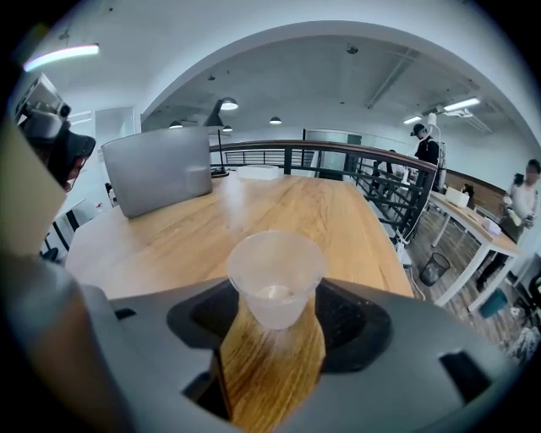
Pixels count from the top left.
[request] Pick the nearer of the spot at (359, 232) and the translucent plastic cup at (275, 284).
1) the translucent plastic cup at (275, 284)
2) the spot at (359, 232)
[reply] 1
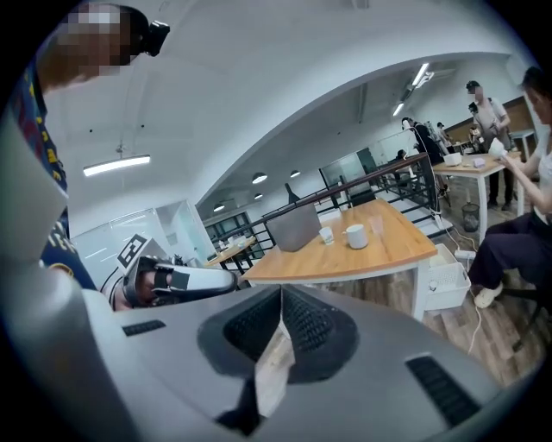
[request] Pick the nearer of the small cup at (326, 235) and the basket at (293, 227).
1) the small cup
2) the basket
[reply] 1
